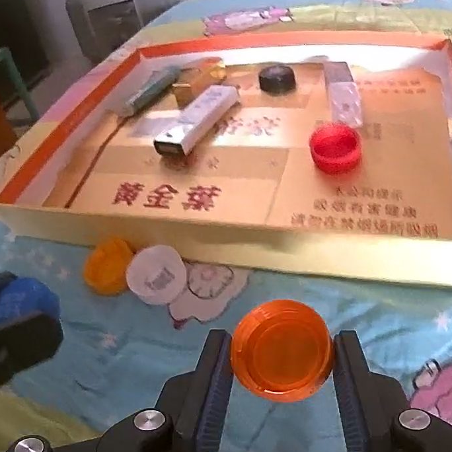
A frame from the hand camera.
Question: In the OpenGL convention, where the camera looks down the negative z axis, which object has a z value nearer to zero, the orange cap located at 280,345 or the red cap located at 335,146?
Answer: the orange cap

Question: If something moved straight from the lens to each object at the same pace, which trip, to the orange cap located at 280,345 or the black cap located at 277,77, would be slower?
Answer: the black cap

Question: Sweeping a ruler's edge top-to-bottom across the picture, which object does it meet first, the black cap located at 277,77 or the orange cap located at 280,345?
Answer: the black cap

